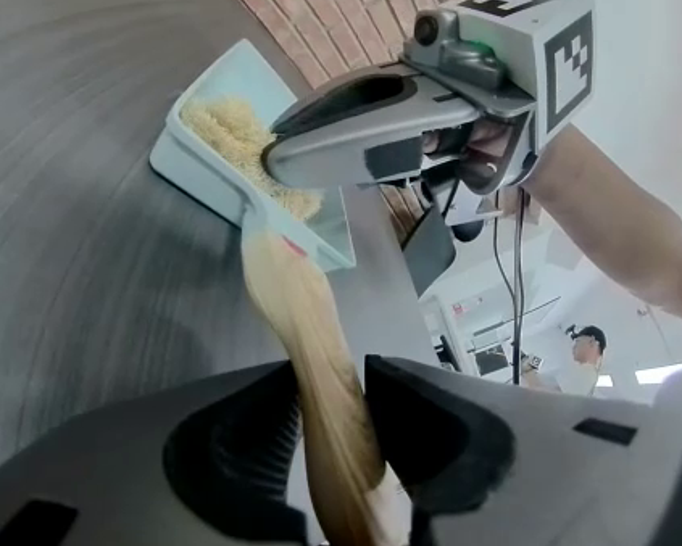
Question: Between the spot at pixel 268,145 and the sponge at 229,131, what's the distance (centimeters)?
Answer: 2.0 centimeters

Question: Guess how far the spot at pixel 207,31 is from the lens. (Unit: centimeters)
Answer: 17.8 centimeters

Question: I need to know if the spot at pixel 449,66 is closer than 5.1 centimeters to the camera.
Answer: No

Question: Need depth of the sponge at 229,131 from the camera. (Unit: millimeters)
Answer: 92 millimeters

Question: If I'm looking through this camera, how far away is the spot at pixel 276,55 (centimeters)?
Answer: 39.5 centimeters

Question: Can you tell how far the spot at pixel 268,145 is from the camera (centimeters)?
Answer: 10.5 centimeters

